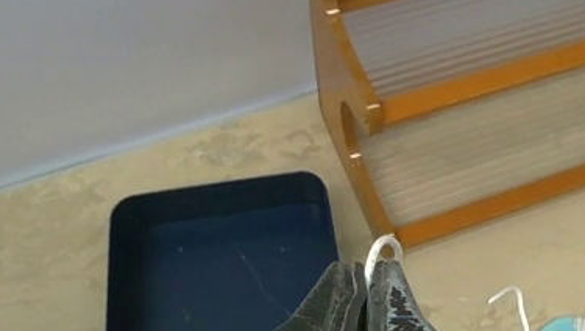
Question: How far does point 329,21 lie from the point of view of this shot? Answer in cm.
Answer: ~52.7 centimetres

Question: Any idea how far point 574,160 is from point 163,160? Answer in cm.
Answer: ~41.3 centimetres

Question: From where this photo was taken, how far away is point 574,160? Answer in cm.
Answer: ~64.3 centimetres

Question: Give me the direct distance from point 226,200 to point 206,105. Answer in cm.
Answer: ~12.2 centimetres

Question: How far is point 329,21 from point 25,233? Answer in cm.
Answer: ~35.0 centimetres

